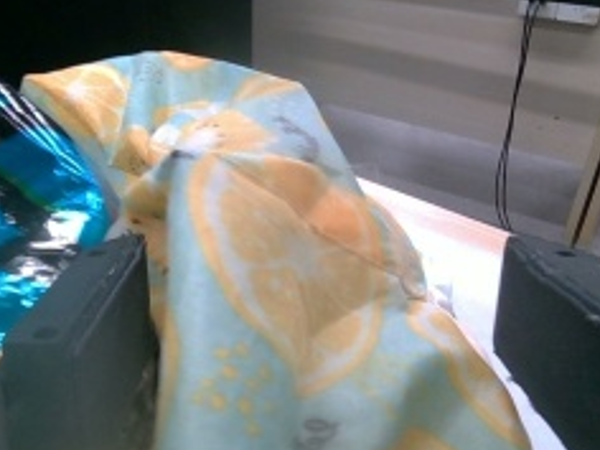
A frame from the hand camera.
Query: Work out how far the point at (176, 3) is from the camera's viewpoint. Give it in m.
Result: 1.251 m
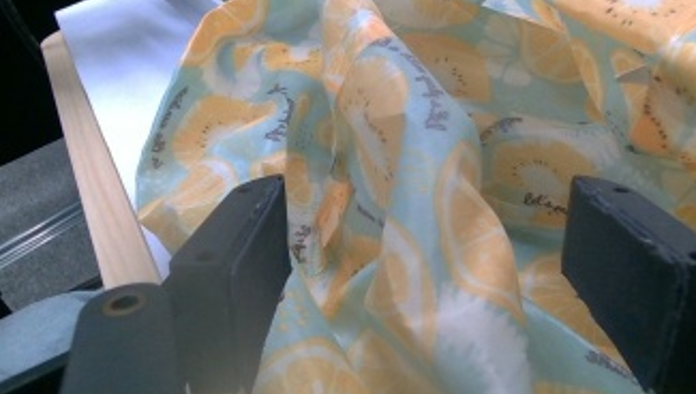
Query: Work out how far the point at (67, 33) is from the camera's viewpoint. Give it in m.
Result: 0.475 m
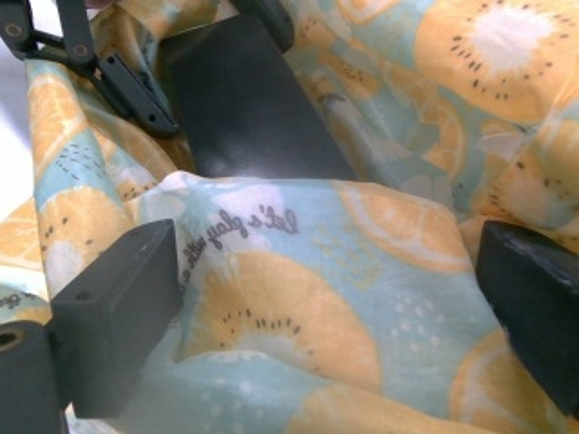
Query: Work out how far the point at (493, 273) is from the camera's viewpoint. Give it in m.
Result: 0.086 m
